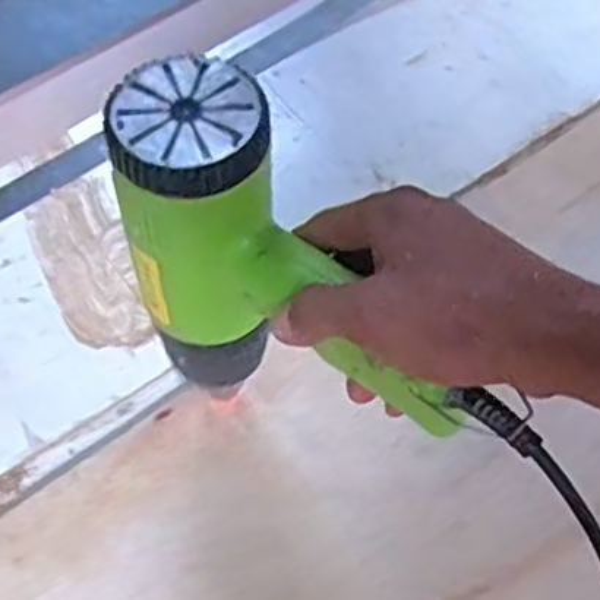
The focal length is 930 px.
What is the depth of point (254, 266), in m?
0.387
